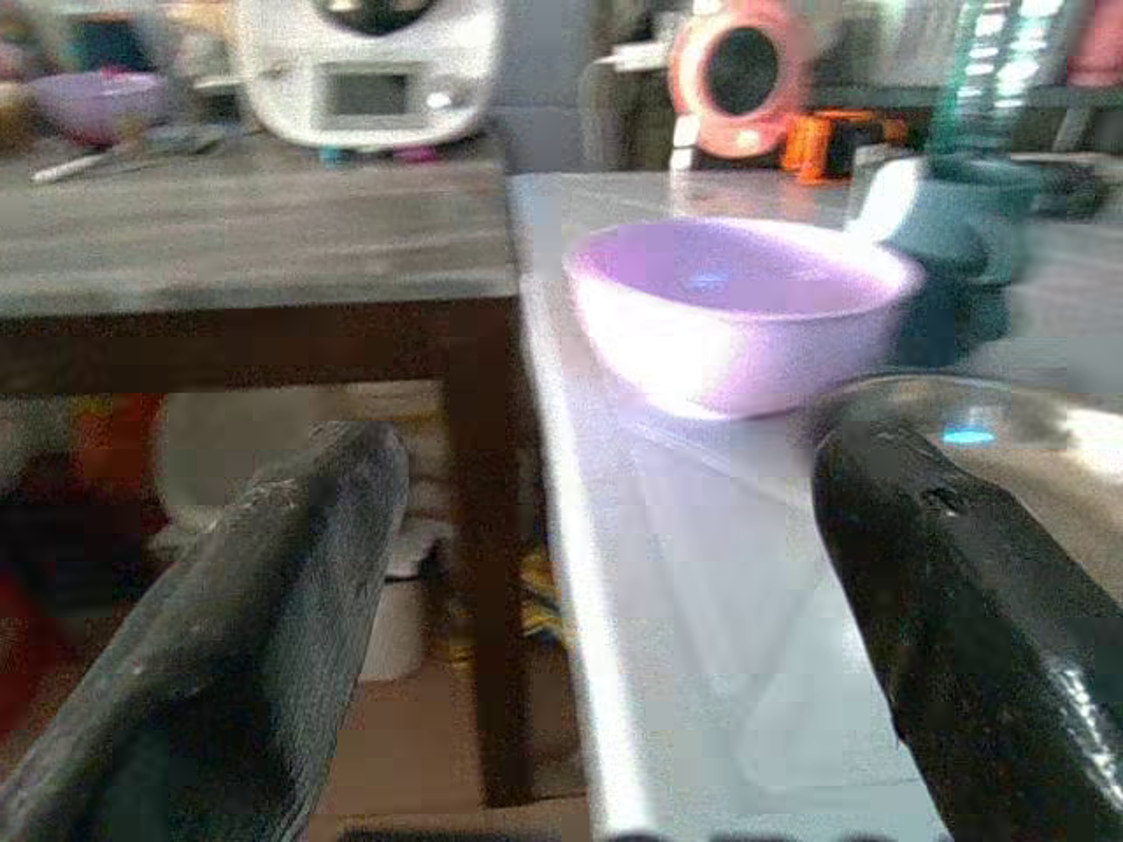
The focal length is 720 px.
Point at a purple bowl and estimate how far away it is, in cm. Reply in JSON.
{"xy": [727, 316], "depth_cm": 25.2}
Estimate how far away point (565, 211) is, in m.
0.635
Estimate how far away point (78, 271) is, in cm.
48.4
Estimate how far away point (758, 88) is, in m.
0.726
